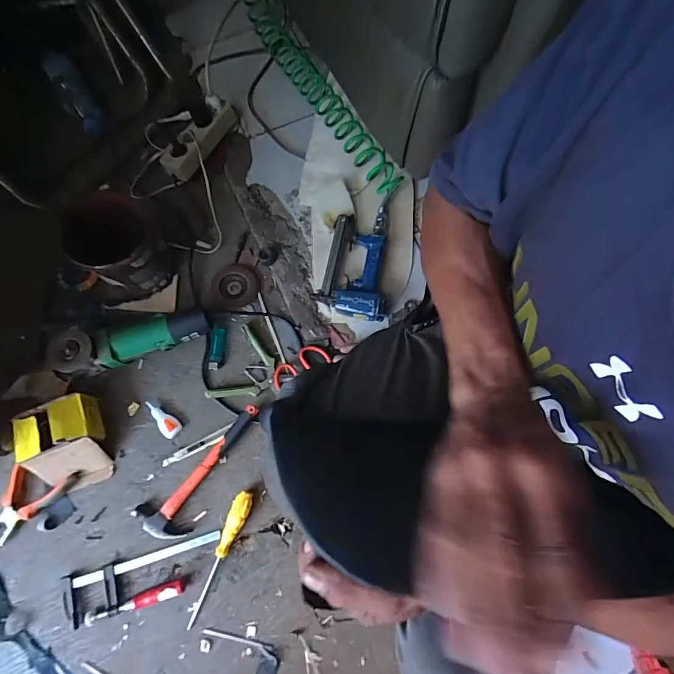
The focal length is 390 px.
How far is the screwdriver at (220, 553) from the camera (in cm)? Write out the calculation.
Edges: (246, 489), (190, 628)
Real size parallel to the image plane ~ 25.1 cm
Size in pixels = sqrt((246 - 190)**2 + (628 - 489)**2) = 150 px
Distance = focal length * real size / size in pixels = 390 * 25.1 / 150 = 65.3 cm
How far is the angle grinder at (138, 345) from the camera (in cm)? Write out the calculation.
Edges: (45, 353), (209, 330)
Real size parallel to the image plane ~ 30.5 cm
Size in pixels = sqrt((209 - 45)**2 + (353 - 330)**2) = 166 px
Distance = focal length * real size / size in pixels = 390 * 30.5 / 166 = 71.7 cm
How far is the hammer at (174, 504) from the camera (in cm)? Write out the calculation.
Edges: (259, 409), (147, 533)
Real size parallel to the image plane ~ 29.6 cm
Size in pixels = sqrt((259 - 147)**2 + (533 - 409)**2) = 167 px
Distance = focal length * real size / size in pixels = 390 * 29.6 / 167 = 69.1 cm
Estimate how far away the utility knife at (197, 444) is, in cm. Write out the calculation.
Edges: (161, 464), (229, 429)
Real size parallel to the image plane ~ 13.8 cm
Size in pixels = sqrt((229 - 161)**2 + (464 - 429)**2) = 76 px
Distance = focal length * real size / size in pixels = 390 * 13.8 / 76 = 70.8 cm
